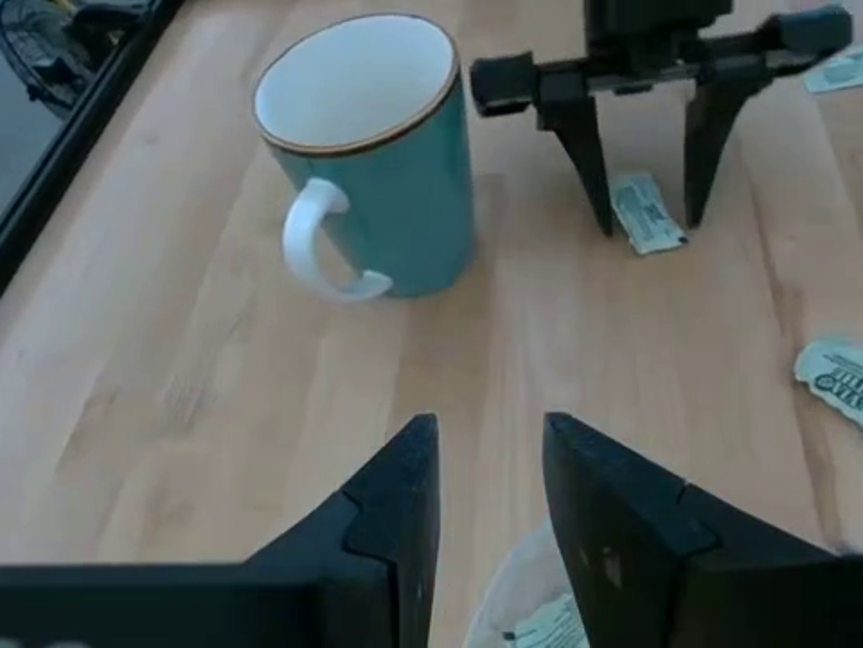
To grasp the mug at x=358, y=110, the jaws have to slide left.
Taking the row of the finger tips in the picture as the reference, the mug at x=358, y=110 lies above it.
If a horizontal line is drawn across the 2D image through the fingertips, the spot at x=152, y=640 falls below it.
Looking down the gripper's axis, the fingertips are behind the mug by 16.1 centimeters.
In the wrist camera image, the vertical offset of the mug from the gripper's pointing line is 5.9 centimeters up.
